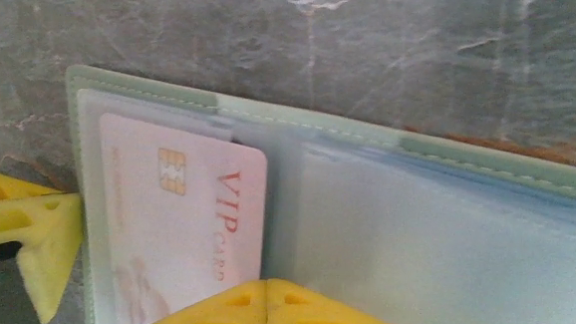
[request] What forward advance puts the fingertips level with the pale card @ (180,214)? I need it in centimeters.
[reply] 2.2 centimeters
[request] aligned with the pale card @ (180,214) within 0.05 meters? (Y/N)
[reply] Y
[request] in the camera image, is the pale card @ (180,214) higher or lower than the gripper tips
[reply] higher
